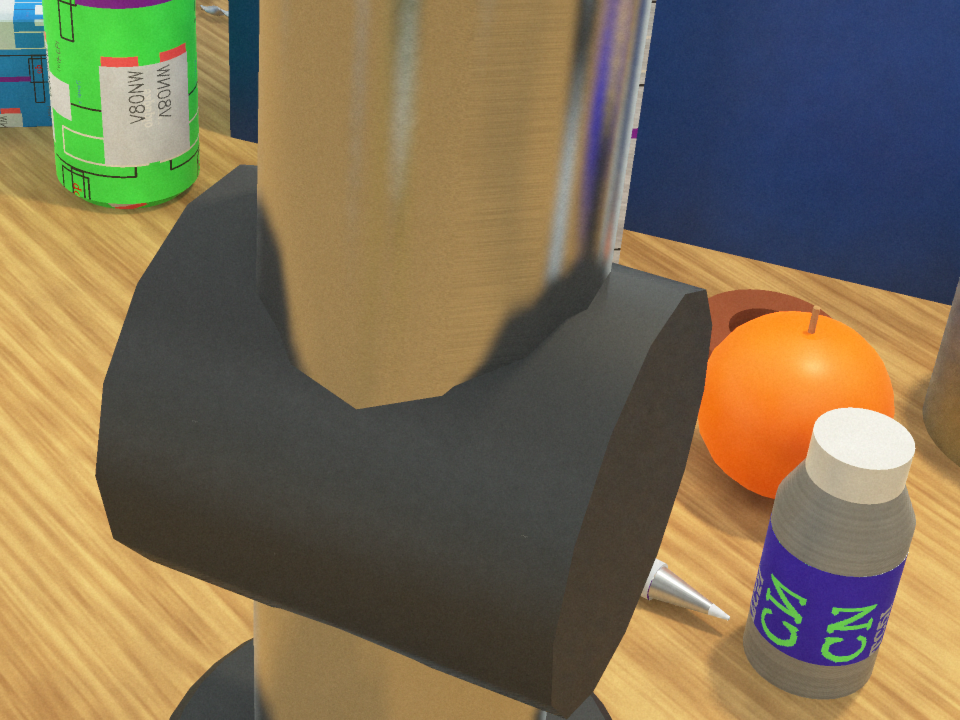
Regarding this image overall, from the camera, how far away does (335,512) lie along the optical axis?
12.91 inches

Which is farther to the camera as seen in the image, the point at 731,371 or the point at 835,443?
the point at 731,371

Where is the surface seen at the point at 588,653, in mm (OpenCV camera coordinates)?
(24, 64, 355)

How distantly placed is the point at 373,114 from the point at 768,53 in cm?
42.5

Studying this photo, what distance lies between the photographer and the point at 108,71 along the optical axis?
0.69 metres

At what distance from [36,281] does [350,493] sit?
0.39 m

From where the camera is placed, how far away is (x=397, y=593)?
32.9 cm

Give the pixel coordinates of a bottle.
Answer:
[833, 557]

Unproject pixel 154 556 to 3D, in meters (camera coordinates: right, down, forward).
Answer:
(-0.074, 0.045, 0.368)

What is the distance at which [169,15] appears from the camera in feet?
2.24

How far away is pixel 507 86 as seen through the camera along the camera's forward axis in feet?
0.94

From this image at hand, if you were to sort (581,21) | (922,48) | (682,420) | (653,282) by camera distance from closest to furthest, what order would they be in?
1. (581,21)
2. (653,282)
3. (682,420)
4. (922,48)

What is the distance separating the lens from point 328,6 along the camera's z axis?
0.28 meters

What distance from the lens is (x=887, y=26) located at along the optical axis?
65.9cm

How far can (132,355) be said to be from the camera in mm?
340

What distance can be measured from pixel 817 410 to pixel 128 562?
0.24 m

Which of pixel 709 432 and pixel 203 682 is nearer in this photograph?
pixel 203 682

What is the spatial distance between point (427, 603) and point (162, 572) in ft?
0.77
